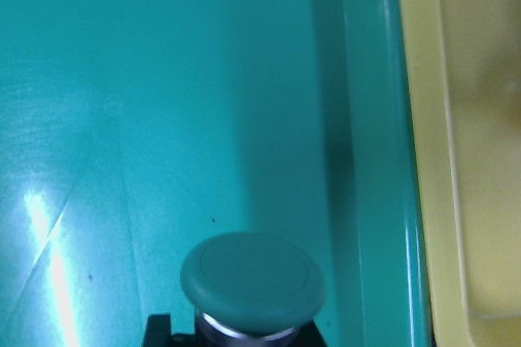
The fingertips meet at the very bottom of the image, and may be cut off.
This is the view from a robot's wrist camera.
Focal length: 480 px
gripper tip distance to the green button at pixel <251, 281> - 40 mm.
